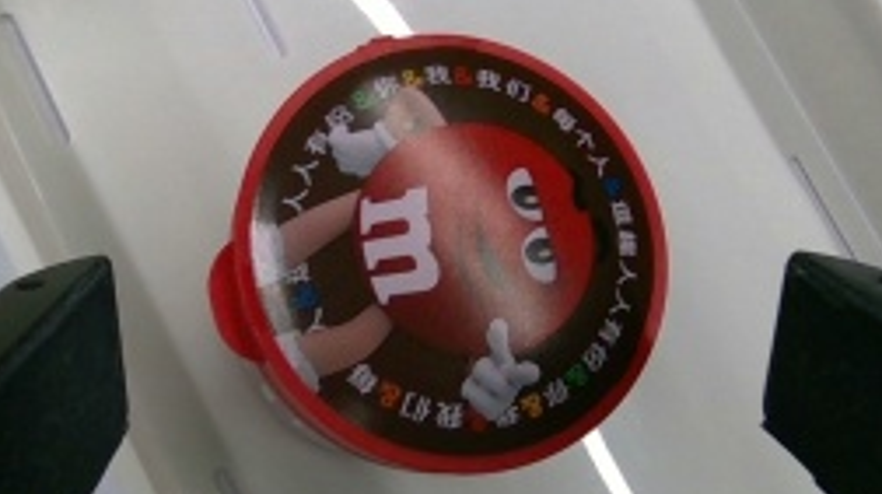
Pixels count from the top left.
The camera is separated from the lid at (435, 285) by 103 mm.
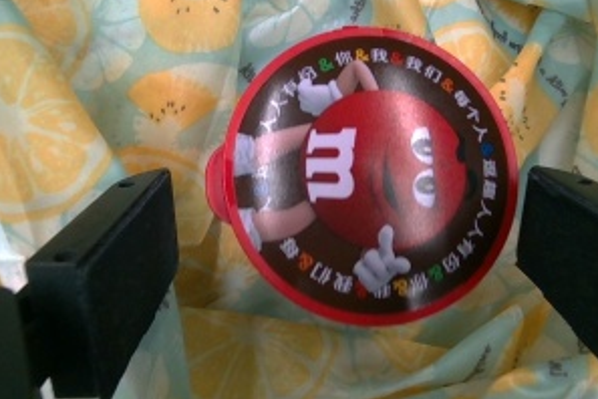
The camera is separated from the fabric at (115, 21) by 152 mm.
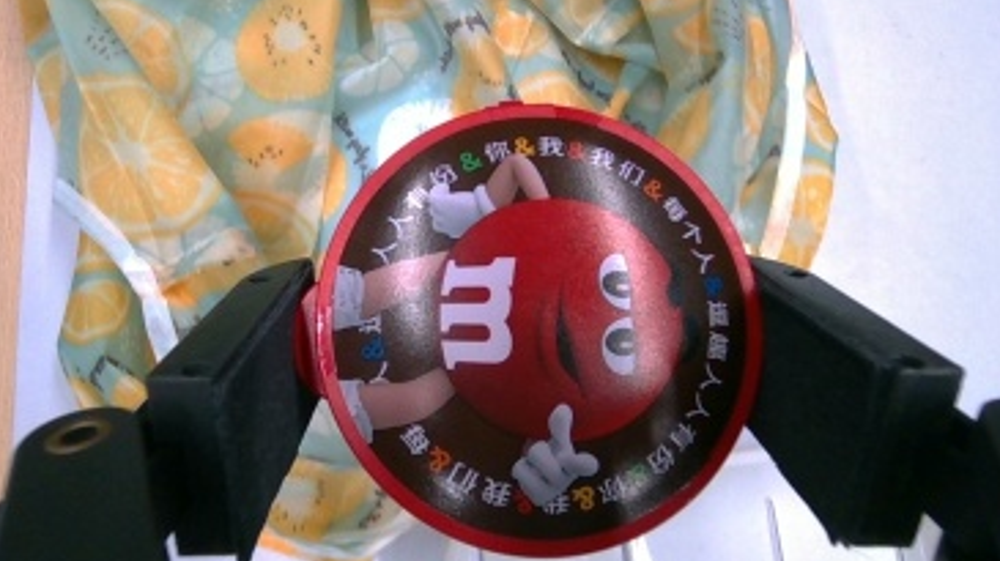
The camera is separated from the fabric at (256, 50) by 218 mm.
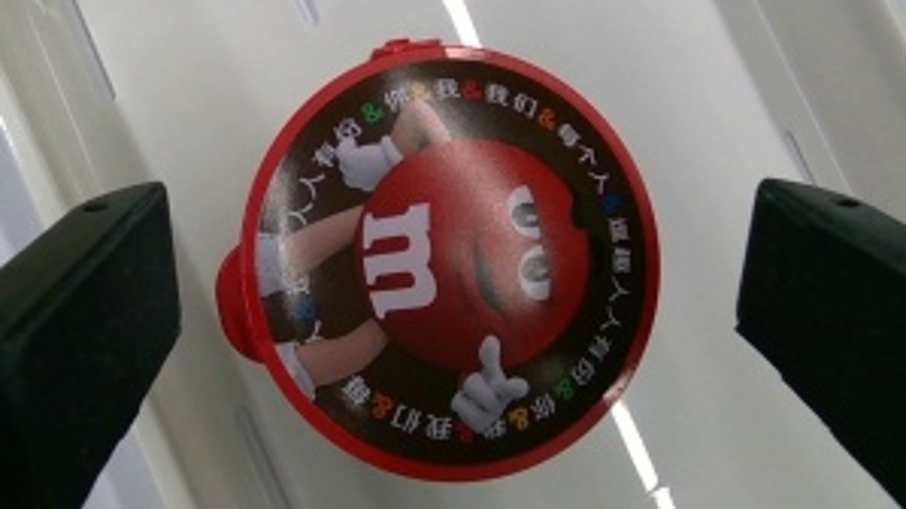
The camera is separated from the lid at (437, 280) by 93 mm.
